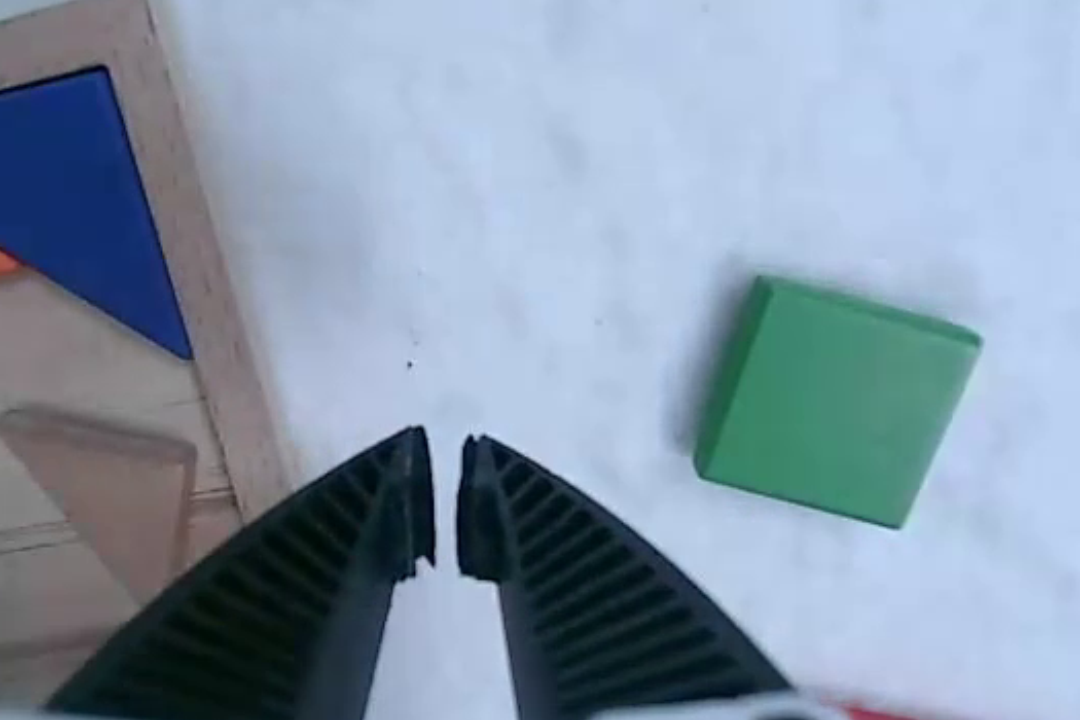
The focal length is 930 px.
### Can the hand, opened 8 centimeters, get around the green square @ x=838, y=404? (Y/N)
Y.

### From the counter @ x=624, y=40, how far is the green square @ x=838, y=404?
6.8 centimeters.

